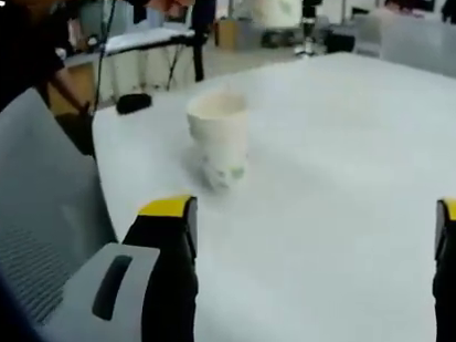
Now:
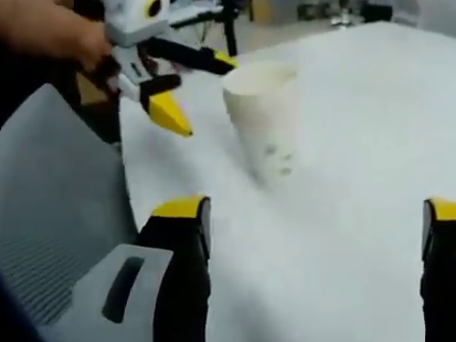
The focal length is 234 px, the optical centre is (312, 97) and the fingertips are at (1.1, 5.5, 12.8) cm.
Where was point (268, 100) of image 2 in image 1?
[229, 124]
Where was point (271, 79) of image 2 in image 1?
[231, 105]
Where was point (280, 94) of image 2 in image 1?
[240, 120]
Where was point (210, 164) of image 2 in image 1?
[177, 177]
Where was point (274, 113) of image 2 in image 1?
[234, 136]
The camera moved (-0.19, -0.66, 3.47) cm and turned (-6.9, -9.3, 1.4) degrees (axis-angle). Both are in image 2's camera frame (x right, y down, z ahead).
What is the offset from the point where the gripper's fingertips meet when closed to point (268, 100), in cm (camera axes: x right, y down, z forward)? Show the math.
Same point in image 1: (229, 124)
Lens distortion: small
With the camera's turn undone = (229, 124) rotated by (6.9, 9.3, -1.4) degrees = (271, 97)
Parallax in x = 271 - 268 = 3 px, too small to triangulate
Estimated depth ≈ 18.7 cm
Right of the camera = (x - centre x) * depth / focal length = (268 - 312) * 18.7 / 234 = -3.5 cm
Down from the camera = (y - centre y) * depth / focal length = (100 - 97) * 18.7 / 234 = 0.2 cm
From the fingertips = (right, down, depth) - fingertips = (-3.5, 0.2, 18.7) - (1.1, 5.5, 12.8) = (-4.6, -5.3, 5.9) cm
Is that point where the fingertips would close? no
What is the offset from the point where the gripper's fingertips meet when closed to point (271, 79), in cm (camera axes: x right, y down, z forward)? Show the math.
Same point in image 1: (231, 105)
Lens distortion: small
With the camera's turn undone = (231, 105) rotated by (6.9, 9.3, -1.4) degrees = (271, 78)
Parallax in y = 78 - 79 = -1 px, too small to triangulate
Estimated depth ≈ 22.7 cm
Right of the camera = (x - centre x) * depth / focal length = (271 - 312) * 22.7 / 234 = -4.0 cm
Down from the camera = (y - centre y) * depth / focal length = (79 - 97) * 22.7 / 234 = -1.7 cm
From the fingertips = (right, down, depth) - fingertips = (-4.0, -1.7, 22.7) - (1.1, 5.5, 12.8) = (-5.1, -7.2, 9.9) cm
Is that point where the fingertips would close? no
